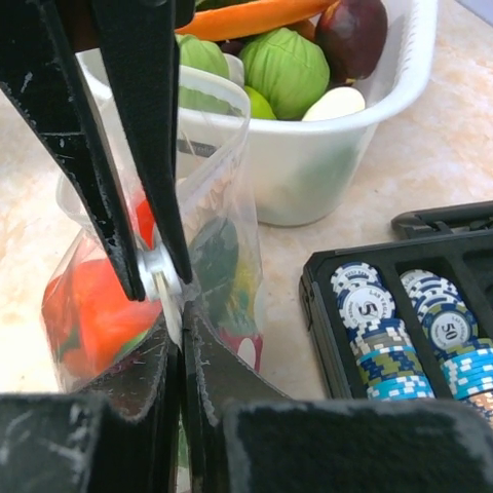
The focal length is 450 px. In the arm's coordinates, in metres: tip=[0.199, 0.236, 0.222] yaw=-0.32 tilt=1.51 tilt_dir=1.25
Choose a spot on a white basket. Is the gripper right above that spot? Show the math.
White basket: at (305, 153)
Spot straight below the gripper: (183, 310)
Offset right in the image ≈ 0.082 m
Offset up in the image ≈ 0.172 m
Image right, in the arm's axes = (cos(yaw), sin(yaw)) = (cos(-0.32), sin(-0.32)) = (0.949, -0.315)
Image up, in the arm's axes = (-sin(yaw), cos(yaw)) = (0.315, 0.949)
Move = offset right × image right + offset up × image up = 0.082 × (0.949, -0.315) + 0.172 × (0.315, 0.949) = (0.132, 0.137) m
Target = tip + move = (0.199, 0.236) + (0.132, 0.137) = (0.331, 0.373) m
Distance to move = √(0.132² + 0.137²) = 0.190 m
Lined up (within 0.02 m)? 0.190 ≥ 0.02, so no
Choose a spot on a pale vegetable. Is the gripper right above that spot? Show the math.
Pale vegetable: at (341, 102)
Spot straight below the gripper: (183, 310)
Offset right in the image ≈ 0.149 m
Offset up in the image ≈ 0.311 m
Image right, in the arm's axes = (cos(yaw), sin(yaw)) = (cos(-0.32), sin(-0.32)) = (0.949, -0.315)
Image up, in the arm's axes = (-sin(yaw), cos(yaw)) = (0.315, 0.949)
Move = offset right × image right + offset up × image up = 0.149 × (0.949, -0.315) + 0.311 × (0.315, 0.949) = (0.239, 0.248) m
Target = tip + move = (0.199, 0.236) + (0.239, 0.248) = (0.438, 0.484) m
Distance to move = √(0.239² + 0.248²) = 0.344 m
Lined up (within 0.02 m)? 0.344 ≥ 0.02, so no
